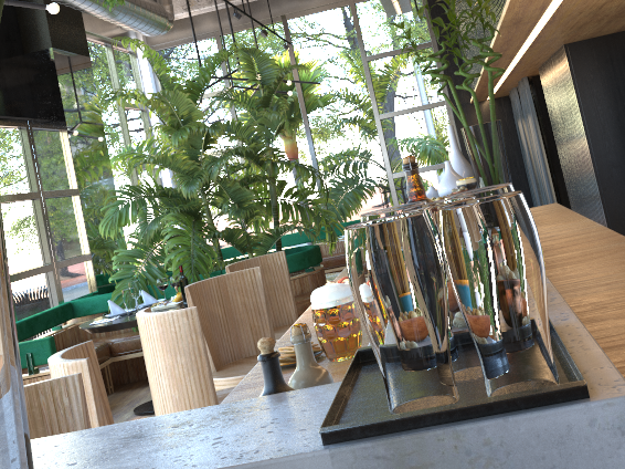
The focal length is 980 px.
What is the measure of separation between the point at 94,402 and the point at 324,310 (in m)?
0.86

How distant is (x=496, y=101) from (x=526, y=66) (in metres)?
4.70

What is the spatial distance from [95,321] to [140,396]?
1114mm

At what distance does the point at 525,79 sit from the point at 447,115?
3.62m

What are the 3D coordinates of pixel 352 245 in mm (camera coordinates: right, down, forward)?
(44, 10, 1079)

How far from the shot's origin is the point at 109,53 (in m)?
12.4

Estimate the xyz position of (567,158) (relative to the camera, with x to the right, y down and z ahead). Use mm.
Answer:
(2121, -630, 8183)

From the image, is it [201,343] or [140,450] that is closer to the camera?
[140,450]

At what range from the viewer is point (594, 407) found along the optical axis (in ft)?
3.25

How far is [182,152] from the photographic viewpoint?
9.82 m

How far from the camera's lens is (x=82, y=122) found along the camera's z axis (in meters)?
9.86

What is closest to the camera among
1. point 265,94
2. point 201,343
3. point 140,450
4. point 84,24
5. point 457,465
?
point 457,465

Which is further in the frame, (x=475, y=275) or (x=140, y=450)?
(x=140, y=450)

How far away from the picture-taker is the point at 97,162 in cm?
1010

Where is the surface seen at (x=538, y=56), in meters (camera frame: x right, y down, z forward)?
(1.71, -1.34, 7.34)

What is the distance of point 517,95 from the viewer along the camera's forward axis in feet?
36.4

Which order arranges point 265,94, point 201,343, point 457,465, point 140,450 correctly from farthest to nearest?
point 265,94 > point 201,343 > point 140,450 > point 457,465

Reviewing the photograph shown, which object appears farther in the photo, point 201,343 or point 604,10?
point 604,10

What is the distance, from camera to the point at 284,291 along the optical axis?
5649 millimetres

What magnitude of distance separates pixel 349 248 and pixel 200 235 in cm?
849

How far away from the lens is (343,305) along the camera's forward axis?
2.31 metres

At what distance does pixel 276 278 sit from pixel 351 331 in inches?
132

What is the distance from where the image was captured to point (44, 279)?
31.0 feet
